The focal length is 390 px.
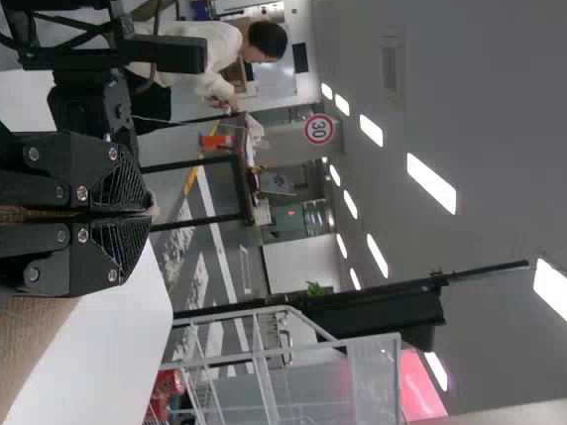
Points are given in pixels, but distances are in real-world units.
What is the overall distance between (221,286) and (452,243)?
3.20 metres

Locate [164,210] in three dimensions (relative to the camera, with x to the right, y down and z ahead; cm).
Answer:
(-108.7, -1.8, 354.6)

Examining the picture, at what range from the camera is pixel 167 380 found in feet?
5.02

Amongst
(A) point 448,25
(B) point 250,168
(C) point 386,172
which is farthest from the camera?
(C) point 386,172

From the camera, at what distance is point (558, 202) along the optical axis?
233.5 cm

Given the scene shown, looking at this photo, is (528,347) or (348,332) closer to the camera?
(348,332)

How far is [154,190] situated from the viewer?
3.38 meters

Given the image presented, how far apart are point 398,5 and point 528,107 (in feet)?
8.16

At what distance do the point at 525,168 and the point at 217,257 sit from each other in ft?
13.83

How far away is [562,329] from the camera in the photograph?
247.1 cm

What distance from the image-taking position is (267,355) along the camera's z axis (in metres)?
1.40

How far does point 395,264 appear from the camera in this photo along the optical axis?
6058 mm

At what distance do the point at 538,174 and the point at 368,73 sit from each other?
12.693ft

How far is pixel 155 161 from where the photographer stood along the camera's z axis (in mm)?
3526

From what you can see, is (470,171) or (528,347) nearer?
(528,347)

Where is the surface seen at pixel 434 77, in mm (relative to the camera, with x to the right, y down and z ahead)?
(1463, -1311, 3774)

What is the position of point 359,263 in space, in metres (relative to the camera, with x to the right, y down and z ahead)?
(1.359, 0.912, 7.038)

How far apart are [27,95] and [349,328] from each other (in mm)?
1915

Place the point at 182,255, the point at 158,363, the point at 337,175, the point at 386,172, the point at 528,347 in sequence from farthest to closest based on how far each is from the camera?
the point at 337,175 → the point at 386,172 → the point at 182,255 → the point at 528,347 → the point at 158,363

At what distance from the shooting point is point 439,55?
11.857 ft

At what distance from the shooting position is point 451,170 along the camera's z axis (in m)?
3.74

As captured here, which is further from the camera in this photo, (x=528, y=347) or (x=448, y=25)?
(x=448, y=25)

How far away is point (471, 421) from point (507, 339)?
1.28 metres
